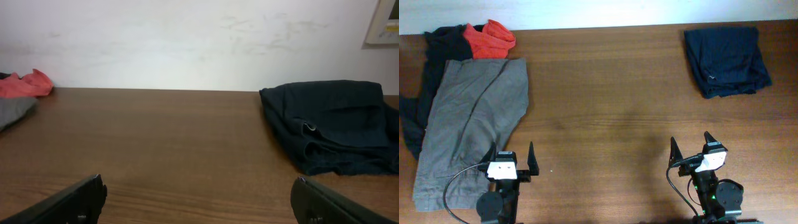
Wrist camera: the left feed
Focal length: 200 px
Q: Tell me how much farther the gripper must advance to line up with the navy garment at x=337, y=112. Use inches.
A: 11.6in
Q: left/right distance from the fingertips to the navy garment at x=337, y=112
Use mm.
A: right 276mm
